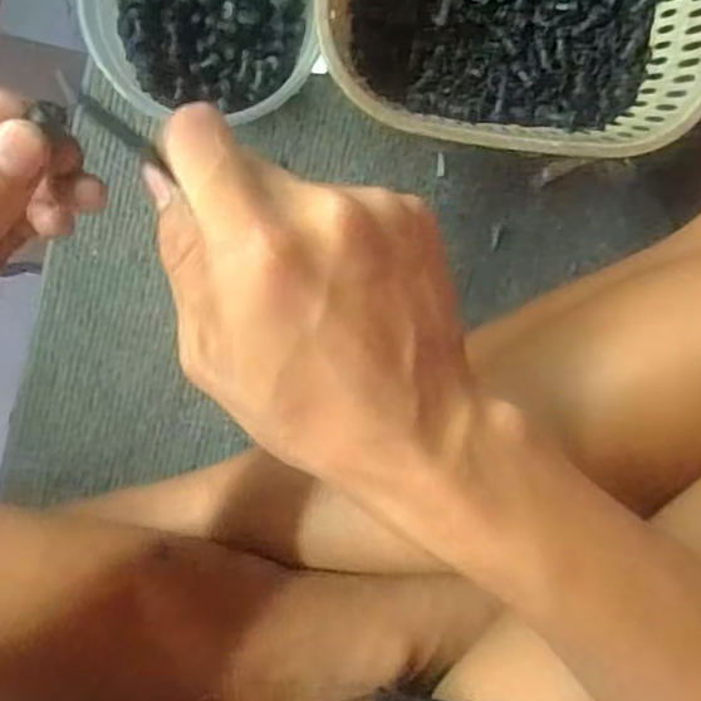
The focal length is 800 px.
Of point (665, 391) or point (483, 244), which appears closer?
point (665, 391)

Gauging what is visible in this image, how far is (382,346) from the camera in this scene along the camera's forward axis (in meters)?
0.234

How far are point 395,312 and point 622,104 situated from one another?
9.49 inches

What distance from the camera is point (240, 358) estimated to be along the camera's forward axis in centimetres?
22.6

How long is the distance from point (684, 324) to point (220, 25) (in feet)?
0.837

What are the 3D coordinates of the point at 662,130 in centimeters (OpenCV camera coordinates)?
(14.5, -10.4, 37.6)

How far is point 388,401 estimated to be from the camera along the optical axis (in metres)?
0.237

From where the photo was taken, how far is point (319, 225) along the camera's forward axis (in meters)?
0.220

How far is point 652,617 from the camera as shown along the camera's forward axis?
10.28 inches

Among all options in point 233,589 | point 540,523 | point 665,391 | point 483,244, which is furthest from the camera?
point 483,244

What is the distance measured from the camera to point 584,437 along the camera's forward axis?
318 millimetres

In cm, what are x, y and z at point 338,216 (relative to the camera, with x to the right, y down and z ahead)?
(-0.4, -3.8, 22.3)

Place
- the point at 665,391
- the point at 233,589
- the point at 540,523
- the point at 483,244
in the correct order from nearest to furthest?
the point at 540,523 → the point at 665,391 → the point at 233,589 → the point at 483,244

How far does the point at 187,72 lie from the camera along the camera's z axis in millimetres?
392

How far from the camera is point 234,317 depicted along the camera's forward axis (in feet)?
0.730

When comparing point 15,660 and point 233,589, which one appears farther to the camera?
point 233,589

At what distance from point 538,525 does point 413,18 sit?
27.1cm

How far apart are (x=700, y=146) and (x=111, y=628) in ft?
1.334

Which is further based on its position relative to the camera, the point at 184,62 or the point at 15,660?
the point at 184,62

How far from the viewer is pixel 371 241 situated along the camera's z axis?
22.9 cm

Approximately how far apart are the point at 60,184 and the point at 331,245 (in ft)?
0.272

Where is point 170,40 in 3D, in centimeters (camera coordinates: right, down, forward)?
(-9.2, -15.7, 38.8)

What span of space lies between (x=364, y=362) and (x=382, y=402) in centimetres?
1.4
